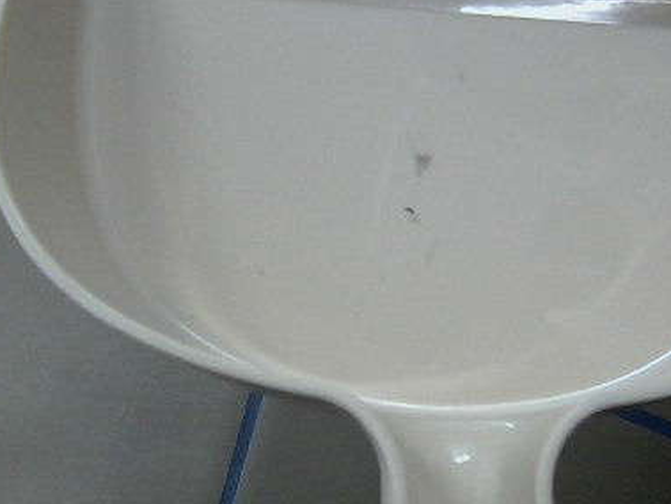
Please compare the spot at pixel (x=245, y=220) and the spot at pixel (x=54, y=362) and say which is nearer to the camera. Reply in plain English.
Answer:
Between the spot at pixel (x=245, y=220) and the spot at pixel (x=54, y=362), the lens is nearest to the spot at pixel (x=245, y=220).
depth of the spot at pixel (x=638, y=480)
Give it in m. Reply in plain English.
Answer:
Measured from the camera, the spot at pixel (x=638, y=480) is 0.47 metres away.
If I'm looking through this camera, how far away is the spot at pixel (x=517, y=220), in m? Reply in plain English.
Answer:
From the viewpoint of this photo, the spot at pixel (x=517, y=220) is 0.23 metres away.
How much distance separates the camera from the spot at pixel (x=128, y=55), in m? Reply in plain English.
Answer:
Along the camera's viewing axis, the spot at pixel (x=128, y=55) is 0.25 metres out.
what depth is the spot at pixel (x=320, y=174) at
Give it in m. Reply in plain English.
Answer:
The depth of the spot at pixel (x=320, y=174) is 0.24 metres.
Please verify whether the lens is less than 0.5 metres from the spot at pixel (x=446, y=274). Return a boolean.
Answer:
true
Distance from the spot at pixel (x=128, y=55) to the spot at pixel (x=638, y=480), in m? Reply in plain English.
Answer:
In the real scene, the spot at pixel (x=638, y=480) and the spot at pixel (x=128, y=55) are separated by 0.38 metres, point to point.
